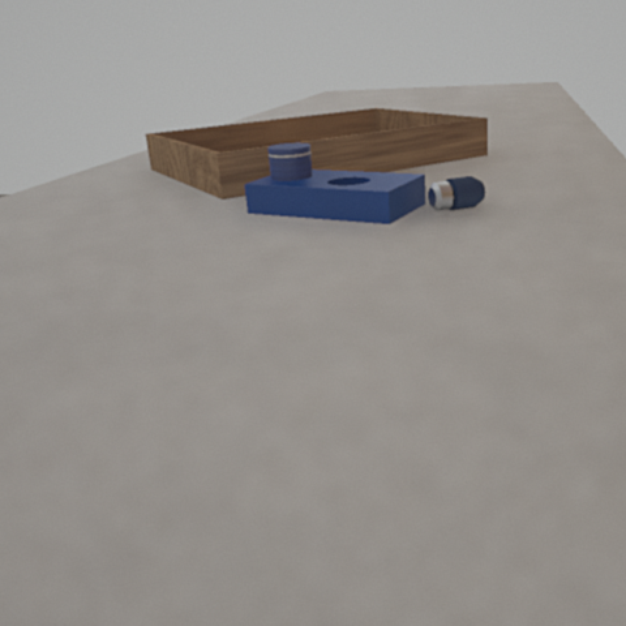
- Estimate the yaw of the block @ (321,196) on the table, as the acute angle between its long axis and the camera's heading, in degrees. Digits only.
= 57
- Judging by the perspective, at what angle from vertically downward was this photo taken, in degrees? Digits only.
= 69
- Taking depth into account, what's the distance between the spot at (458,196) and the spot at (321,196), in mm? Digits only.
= 93
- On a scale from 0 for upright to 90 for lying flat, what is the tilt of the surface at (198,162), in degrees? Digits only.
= 0
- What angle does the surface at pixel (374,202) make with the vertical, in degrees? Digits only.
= 0
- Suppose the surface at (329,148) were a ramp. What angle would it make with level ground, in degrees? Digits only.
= 90
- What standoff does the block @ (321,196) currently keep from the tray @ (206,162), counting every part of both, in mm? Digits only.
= 29
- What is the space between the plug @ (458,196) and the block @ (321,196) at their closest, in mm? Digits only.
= 10
